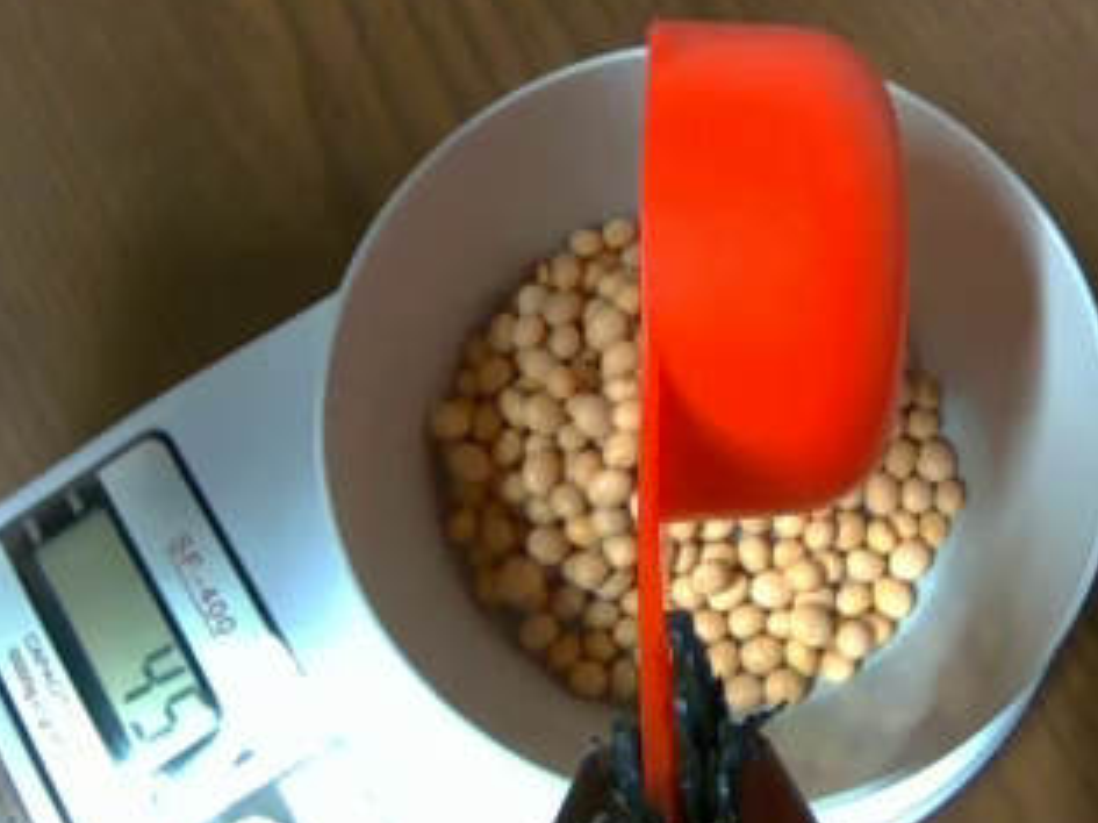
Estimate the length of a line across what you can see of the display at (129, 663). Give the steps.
Physical span ≈ 5.0 cm
Opposite edges: (60, 535), (177, 750)
Apparent span = √((177 − 60)² + (750 − 535)²) = 245 px
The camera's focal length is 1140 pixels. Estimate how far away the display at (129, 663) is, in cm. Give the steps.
Distance from the camera = focal length × physical span / apparent span = 1140 × 5.0 / 245 = 23.3 cm
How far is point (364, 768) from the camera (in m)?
0.216
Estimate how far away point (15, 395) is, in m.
0.255
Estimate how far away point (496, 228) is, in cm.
19.6
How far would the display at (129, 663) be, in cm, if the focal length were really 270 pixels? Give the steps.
Distance from the camera = focal length × physical span / apparent span = 270 × 5.0 / 245 = 5.5 cm
